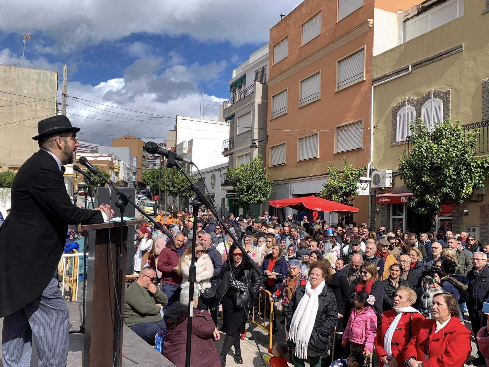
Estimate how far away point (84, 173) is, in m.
4.156
